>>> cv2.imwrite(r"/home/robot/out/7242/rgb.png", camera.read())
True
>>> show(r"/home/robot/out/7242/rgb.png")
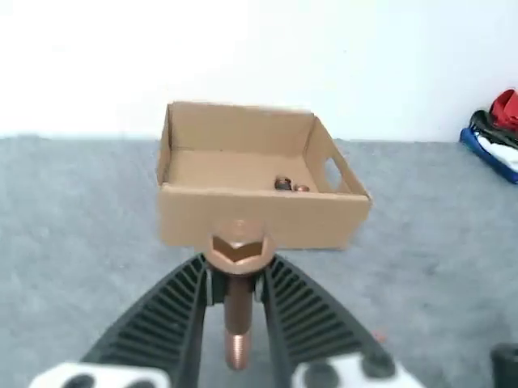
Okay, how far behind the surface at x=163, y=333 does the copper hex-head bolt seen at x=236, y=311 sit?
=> approx. 4.0 cm
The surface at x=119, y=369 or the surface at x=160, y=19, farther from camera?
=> the surface at x=160, y=19
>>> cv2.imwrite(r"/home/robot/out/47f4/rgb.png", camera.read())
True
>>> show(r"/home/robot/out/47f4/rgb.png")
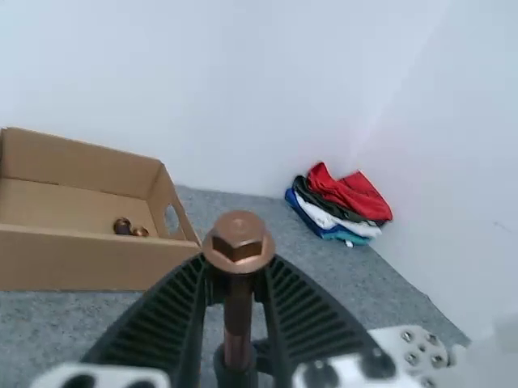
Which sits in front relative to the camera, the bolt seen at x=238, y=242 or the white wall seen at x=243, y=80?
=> the bolt
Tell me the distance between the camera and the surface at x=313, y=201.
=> approx. 68.8 cm
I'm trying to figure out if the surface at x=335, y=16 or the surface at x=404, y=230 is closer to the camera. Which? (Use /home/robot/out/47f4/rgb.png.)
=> the surface at x=335, y=16
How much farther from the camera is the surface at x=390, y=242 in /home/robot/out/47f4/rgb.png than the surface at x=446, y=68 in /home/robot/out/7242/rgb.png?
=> 17.3 cm
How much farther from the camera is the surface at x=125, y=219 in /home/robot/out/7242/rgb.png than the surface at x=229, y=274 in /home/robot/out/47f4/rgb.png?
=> 21.4 cm
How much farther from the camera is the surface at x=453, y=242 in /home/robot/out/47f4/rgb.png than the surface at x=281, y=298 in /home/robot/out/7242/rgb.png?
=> 54.2 cm
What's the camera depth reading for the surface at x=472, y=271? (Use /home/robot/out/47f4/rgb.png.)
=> approx. 61.3 cm
